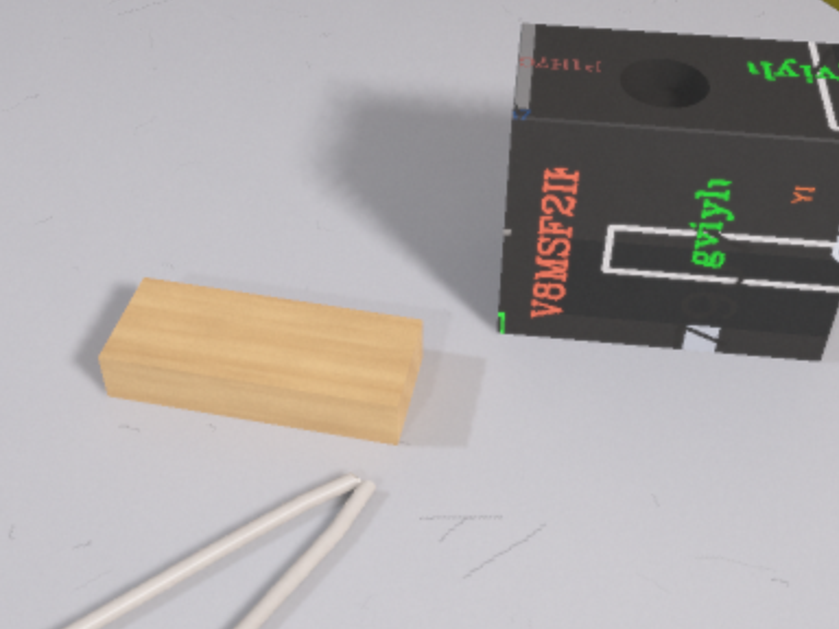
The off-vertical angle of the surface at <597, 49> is 90°.
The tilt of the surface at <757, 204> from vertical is 0°.
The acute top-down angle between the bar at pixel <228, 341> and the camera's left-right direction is 12°.
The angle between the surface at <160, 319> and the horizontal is 0°.
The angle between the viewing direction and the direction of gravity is 45°.
